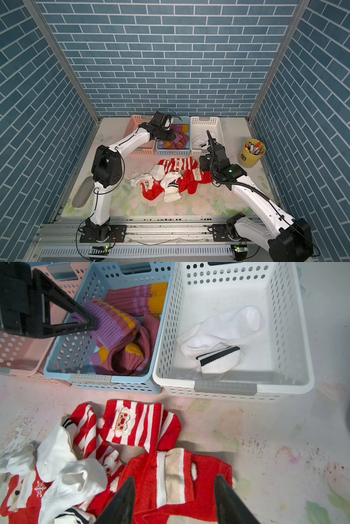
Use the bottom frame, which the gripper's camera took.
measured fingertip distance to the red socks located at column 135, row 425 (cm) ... 19.6
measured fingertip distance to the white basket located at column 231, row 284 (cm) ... 42.3
